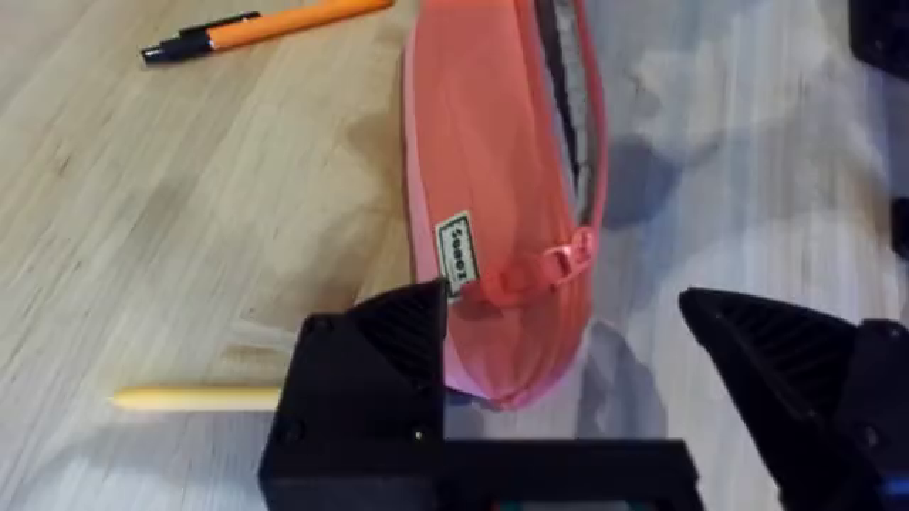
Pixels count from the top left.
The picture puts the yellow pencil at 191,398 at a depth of 21.1 cm.
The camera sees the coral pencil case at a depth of 20.1 cm.
